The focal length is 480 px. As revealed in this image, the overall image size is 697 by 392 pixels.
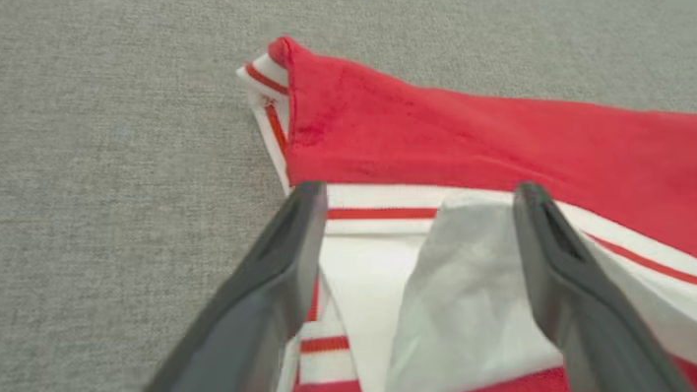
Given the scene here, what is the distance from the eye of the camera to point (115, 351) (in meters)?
0.14

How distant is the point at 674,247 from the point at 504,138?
0.255 feet

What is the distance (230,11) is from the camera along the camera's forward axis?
22.8 centimetres

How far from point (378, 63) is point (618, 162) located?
115 mm

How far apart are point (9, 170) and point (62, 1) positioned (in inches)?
3.57

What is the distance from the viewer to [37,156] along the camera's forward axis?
0.17 meters

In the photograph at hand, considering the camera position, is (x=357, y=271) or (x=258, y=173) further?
(x=258, y=173)

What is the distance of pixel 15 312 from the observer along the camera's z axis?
0.463 feet

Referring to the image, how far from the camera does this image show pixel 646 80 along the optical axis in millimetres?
261

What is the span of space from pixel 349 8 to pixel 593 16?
0.556ft

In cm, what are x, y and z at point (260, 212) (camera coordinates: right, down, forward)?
(-2.9, 0.5, 16.9)

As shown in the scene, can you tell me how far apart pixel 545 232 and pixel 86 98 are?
0.555 ft

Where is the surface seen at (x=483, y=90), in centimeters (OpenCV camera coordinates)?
(6.6, -5.1, 22.6)

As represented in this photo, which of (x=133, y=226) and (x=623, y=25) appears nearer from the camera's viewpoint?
(x=133, y=226)

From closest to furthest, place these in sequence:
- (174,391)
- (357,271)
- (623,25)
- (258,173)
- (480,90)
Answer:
(174,391)
(357,271)
(258,173)
(480,90)
(623,25)

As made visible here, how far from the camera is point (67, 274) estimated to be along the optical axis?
5.85 inches

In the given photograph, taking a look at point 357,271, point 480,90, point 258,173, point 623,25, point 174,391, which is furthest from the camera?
point 623,25

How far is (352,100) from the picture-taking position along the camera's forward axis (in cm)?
16.6

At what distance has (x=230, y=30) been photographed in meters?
0.22

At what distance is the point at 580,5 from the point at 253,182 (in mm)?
262

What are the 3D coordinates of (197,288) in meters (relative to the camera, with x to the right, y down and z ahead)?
(-0.045, 0.028, 0.152)

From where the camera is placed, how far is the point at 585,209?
174 millimetres

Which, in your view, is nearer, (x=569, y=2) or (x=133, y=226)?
(x=133, y=226)
